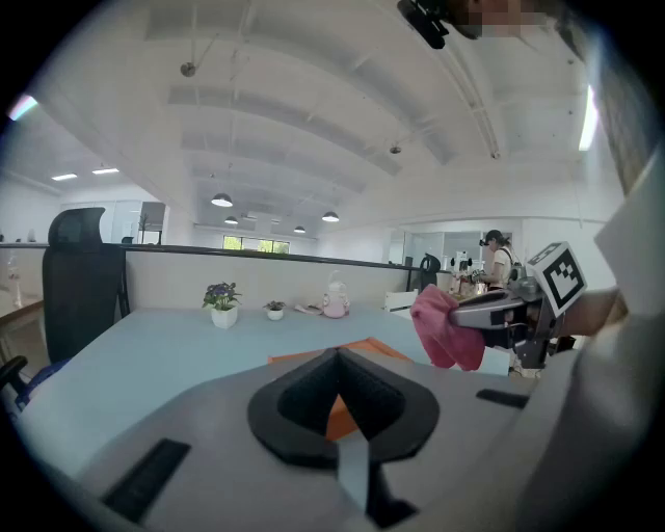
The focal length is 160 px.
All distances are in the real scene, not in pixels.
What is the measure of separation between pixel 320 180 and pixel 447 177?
10.994 ft

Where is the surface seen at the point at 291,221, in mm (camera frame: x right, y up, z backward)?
(-1690, 1837, -5951)

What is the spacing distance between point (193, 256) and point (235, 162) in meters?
4.41

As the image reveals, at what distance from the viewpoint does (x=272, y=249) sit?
577.6cm

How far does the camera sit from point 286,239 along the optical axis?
5.95 metres

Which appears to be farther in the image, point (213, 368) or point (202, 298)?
point (202, 298)

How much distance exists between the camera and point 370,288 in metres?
1.03

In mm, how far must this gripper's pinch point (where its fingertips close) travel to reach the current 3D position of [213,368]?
357

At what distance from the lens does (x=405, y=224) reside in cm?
381.8

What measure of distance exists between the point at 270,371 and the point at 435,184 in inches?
166.93

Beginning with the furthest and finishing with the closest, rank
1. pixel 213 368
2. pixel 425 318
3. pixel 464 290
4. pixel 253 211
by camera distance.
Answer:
pixel 253 211, pixel 464 290, pixel 213 368, pixel 425 318

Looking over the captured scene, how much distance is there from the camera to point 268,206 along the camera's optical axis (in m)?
5.44

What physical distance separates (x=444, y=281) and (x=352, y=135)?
3.32m

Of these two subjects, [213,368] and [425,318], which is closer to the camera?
[425,318]

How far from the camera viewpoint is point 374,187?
436.5 centimetres

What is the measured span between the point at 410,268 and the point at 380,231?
11.097 ft

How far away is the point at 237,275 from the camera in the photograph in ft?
2.01

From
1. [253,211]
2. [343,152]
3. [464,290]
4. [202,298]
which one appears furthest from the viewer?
[253,211]

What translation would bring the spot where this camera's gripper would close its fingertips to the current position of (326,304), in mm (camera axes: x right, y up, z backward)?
(-40, -109, -565)

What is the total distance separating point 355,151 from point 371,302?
11.941 ft

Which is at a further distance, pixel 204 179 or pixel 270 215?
pixel 270 215

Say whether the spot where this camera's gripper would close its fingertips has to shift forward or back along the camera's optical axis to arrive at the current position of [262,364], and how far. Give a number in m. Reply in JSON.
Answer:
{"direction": "forward", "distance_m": 0.211}

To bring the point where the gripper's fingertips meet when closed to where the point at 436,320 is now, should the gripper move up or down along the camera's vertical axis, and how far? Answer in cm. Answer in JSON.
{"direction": "down", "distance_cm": 2.1}

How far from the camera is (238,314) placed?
567mm

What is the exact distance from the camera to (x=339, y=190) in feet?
15.60

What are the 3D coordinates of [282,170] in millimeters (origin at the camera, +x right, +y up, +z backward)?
(-1446, 2710, -3831)

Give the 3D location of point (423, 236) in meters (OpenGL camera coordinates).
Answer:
(2.873, 1.020, -4.587)
